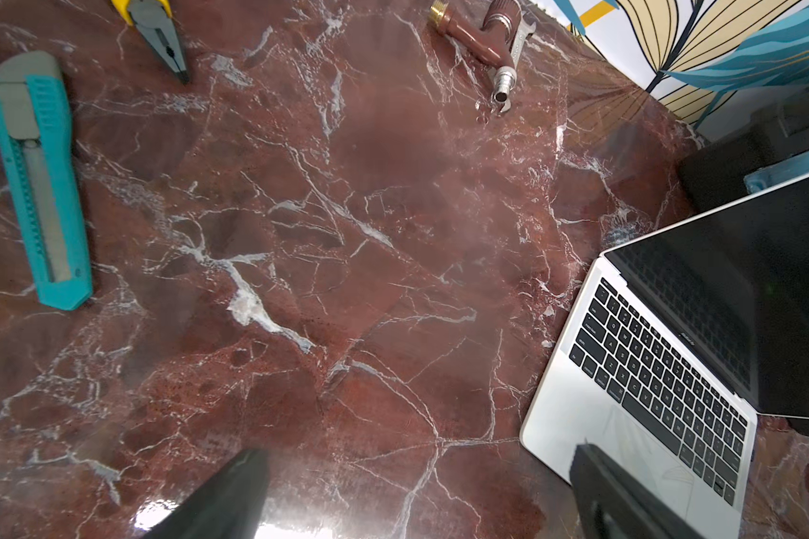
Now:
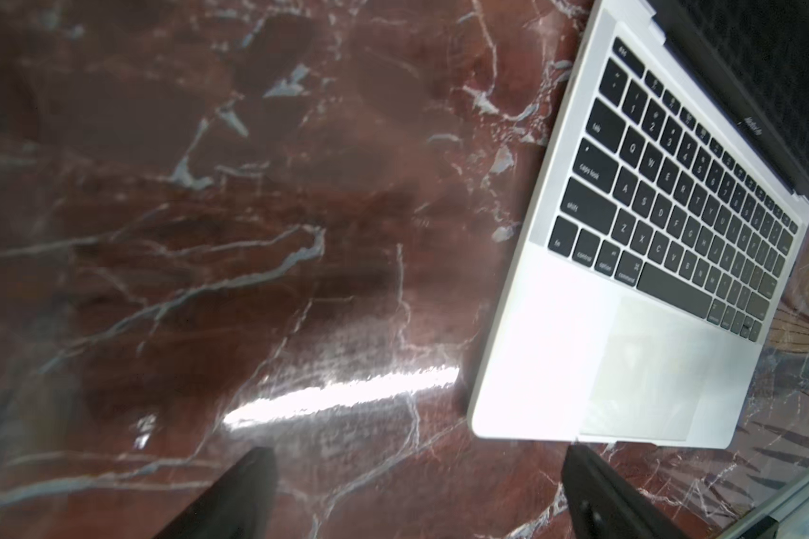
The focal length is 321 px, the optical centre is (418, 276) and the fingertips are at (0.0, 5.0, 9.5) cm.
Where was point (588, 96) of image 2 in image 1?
[589, 296]
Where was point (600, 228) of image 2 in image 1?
[597, 359]
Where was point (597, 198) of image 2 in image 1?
[595, 343]
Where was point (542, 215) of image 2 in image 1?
[566, 340]
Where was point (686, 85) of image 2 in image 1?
[641, 306]
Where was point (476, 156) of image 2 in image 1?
[538, 305]
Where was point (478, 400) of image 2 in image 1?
[527, 423]
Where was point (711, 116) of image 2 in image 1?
[659, 325]
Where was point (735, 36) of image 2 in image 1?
[669, 293]
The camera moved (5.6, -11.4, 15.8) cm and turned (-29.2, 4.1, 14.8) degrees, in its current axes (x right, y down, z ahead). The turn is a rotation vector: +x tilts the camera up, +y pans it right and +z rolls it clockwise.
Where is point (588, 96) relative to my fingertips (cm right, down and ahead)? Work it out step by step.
Same point in image 1: (589, 296)
Lens distortion: small
Corrected for the turn = (589, 296) rotated by (29.2, -4.1, -14.8) degrees = (559, 77)
Shift in x = 559 − 588 = -29 px
Pixels from centre = 559 − 418 = 141 px
Depth = (focal length × move right − pixels from centre × move ahead) ÷ shift = (321 × 5.6 − 141 × 15.8) ÷ (-29) = (1797.6 − 2227.8) ÷ (-29) = -430.2 ÷ (-29) = 14.8 cm
Right of the camera ≈ 7.9 cm
Down from the camera ≈ -7.8 cm
Offset = (right, down, depth) − fingertips = (7.9, -7.8, 14.8) − (0.0, 5.0, 9.5) = (7.9, -12.8, 5.3) cm
If I closed now, would that point be between the fingertips? no
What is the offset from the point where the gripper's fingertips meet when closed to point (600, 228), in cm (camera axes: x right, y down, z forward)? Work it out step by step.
Same point in image 1: (597, 359)
Lens distortion: small, but non-square pixels can throw off triangulation
Estimated depth ≈ 17.1 cm
Right of the camera ≈ 9.7 cm
Down from the camera ≈ -2.4 cm
Offset = (right, down, depth) − fingertips = (9.7, -2.4, 17.1) − (0.0, 5.0, 9.5) = (9.7, -7.4, 7.6) cm
If I closed now, would that point be between the fingertips? no
